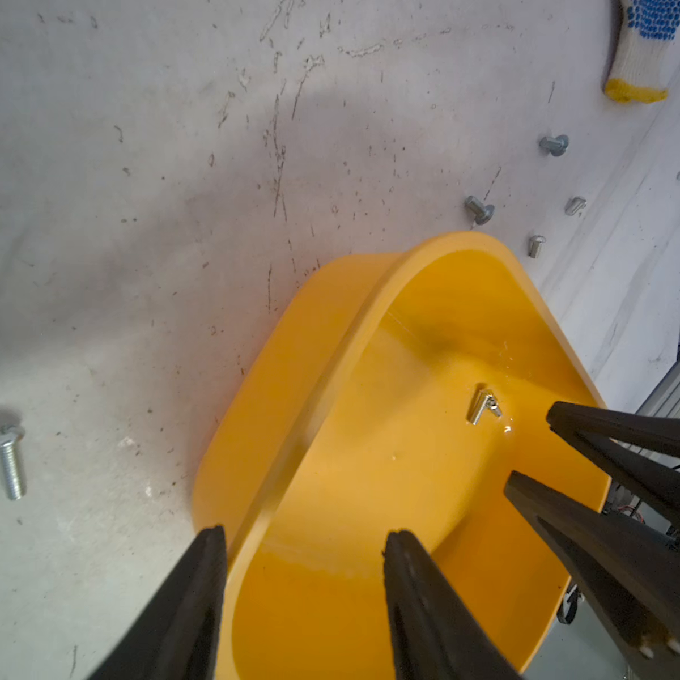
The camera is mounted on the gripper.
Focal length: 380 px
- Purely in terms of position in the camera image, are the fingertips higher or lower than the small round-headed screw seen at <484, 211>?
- Lower.
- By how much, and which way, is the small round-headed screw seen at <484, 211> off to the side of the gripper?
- 3.8 inches right.
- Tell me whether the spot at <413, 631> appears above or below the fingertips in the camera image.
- Below.
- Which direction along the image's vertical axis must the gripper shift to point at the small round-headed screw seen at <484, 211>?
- Up.
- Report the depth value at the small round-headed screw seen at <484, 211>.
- 8.4 inches.
